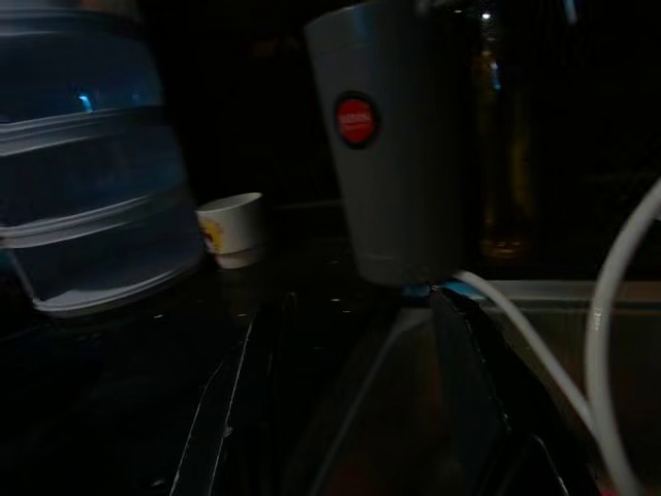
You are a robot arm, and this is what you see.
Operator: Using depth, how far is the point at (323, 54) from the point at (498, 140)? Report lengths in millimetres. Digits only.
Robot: 173
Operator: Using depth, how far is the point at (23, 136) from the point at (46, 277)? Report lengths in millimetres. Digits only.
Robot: 184
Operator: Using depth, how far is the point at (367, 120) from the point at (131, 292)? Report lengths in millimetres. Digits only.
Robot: 361
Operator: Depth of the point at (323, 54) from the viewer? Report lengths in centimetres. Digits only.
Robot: 36
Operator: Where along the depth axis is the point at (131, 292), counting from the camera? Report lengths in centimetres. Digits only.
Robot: 51
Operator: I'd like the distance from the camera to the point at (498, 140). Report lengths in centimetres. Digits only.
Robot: 37
